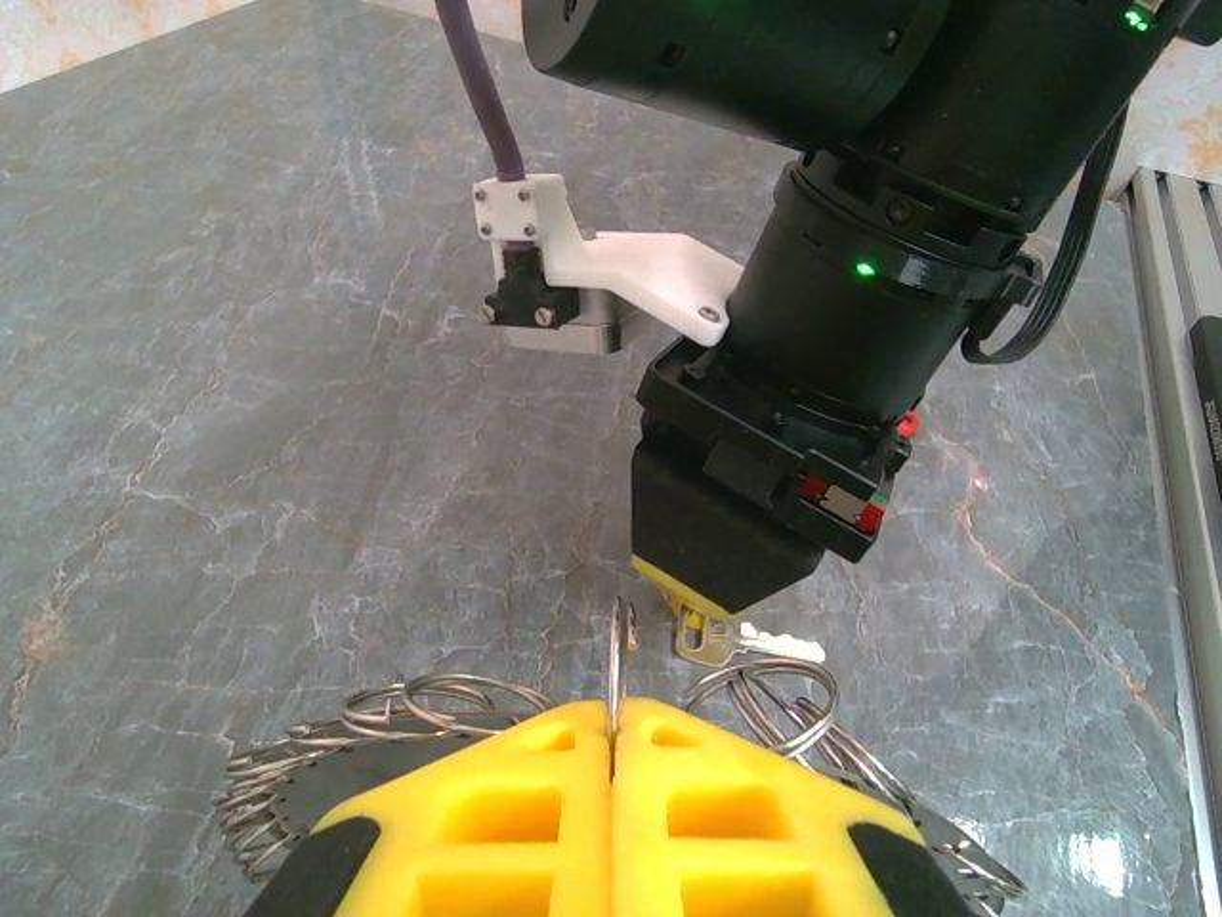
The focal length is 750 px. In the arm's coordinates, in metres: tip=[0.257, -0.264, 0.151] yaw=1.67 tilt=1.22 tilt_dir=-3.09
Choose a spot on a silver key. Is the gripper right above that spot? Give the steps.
Silver key: at (707, 640)
Where the gripper would land: below the picture
Gap right in the picture ≈ 0.048 m
Gap up in the picture ≈ 0.096 m
Picture right, in the arm's axes = (cos(yaw), sin(yaw)) = (cos(1.67), sin(1.67)) = (-0.099, 0.995)
Picture up, in the arm's axes = (-sin(yaw), cos(yaw)) = (-0.995, -0.099)
Move = gap right × picture right + gap up × picture up = 0.048 × (-0.099, 0.995) + 0.096 × (-0.995, -0.099) = (-0.100, 0.038) m
New position = tip + move = (0.257, -0.264) + (-0.100, 0.038) = (0.157, -0.226) m
Distance to move = √((-0.100)² + 0.038²) = 0.107 m
Lined up (within 0.02 m)? 0.107 ≥ 0.02, so no
